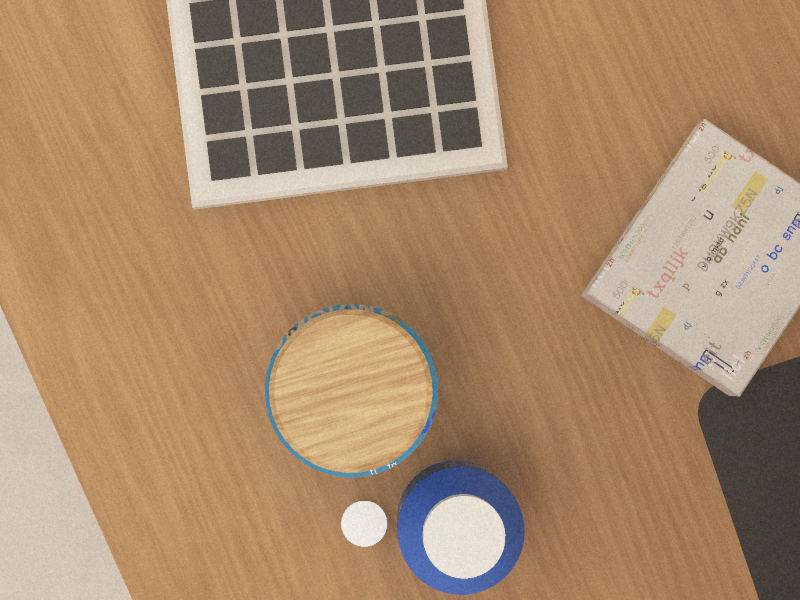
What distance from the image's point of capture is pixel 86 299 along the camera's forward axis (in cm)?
85.3

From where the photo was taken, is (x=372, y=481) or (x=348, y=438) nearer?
(x=348, y=438)

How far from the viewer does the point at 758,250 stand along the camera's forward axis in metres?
0.83

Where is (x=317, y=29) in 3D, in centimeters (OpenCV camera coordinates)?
(-3.4, -11.1, 84.4)

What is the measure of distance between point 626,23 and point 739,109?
0.194 ft

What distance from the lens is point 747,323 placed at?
0.83m

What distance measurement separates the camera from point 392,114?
33.19 inches

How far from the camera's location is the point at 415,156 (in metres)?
0.84

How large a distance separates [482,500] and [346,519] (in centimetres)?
10.9

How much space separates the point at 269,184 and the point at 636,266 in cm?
15.2

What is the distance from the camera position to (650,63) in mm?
859

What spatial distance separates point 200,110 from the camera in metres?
0.84

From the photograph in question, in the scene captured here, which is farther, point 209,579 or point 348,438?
point 209,579

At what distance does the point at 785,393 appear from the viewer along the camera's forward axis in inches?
33.57

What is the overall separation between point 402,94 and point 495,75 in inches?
1.55

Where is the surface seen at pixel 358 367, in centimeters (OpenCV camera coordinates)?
(-1.5, 2.4, 72.3)

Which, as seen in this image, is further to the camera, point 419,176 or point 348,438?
point 419,176

